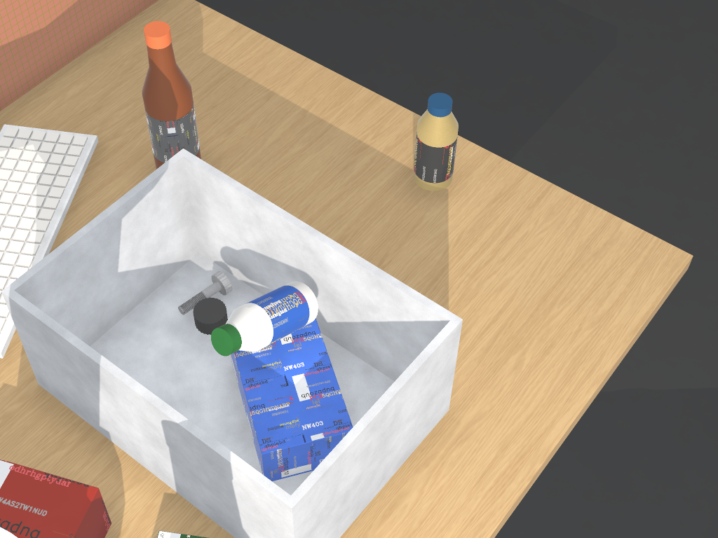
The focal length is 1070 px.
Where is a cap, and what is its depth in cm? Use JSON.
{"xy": [210, 314], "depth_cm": 123.8}
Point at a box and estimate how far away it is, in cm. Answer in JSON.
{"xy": [292, 403], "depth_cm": 111.3}
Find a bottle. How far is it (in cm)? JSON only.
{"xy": [435, 144], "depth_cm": 133.5}
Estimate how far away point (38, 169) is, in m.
1.389
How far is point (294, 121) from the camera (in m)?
1.478
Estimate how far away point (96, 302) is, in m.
1.200
